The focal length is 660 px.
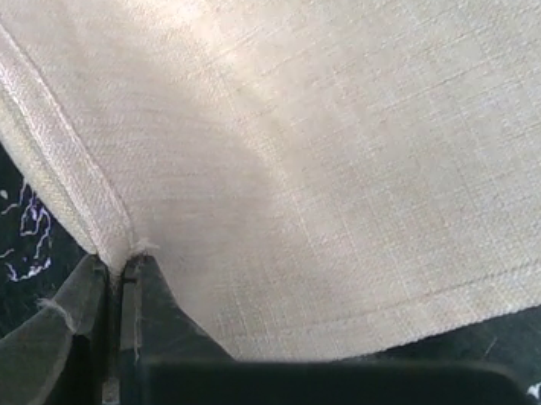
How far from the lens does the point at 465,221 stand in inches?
7.38

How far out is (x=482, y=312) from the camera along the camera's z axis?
189 millimetres

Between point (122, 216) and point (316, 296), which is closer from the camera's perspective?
point (122, 216)

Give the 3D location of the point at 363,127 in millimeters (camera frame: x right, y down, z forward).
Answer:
(25, -21, 192)

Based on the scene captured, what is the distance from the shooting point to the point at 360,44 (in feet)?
0.62

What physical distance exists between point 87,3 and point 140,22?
1.7 centimetres

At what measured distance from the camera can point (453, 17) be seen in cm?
18.1

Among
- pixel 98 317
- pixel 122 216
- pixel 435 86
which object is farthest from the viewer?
pixel 435 86

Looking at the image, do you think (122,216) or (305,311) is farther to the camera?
(305,311)

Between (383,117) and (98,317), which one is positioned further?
(383,117)

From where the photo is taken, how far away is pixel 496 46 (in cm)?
17.9

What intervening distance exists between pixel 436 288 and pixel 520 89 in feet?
0.18

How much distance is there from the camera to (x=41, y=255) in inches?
9.12

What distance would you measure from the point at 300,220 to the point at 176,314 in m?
0.09

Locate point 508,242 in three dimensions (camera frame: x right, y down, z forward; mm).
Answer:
(60, 10, 185)

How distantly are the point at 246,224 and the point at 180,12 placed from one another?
0.07 m

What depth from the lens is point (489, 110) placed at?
183 millimetres

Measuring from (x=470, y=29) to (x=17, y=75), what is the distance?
0.12 meters

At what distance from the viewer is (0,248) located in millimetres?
237

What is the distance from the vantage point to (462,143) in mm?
185

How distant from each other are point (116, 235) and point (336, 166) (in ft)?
0.23

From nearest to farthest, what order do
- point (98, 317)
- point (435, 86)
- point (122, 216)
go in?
point (98, 317) → point (122, 216) → point (435, 86)

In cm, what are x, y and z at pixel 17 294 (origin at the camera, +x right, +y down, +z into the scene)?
(-9.5, 3.5, 23.7)
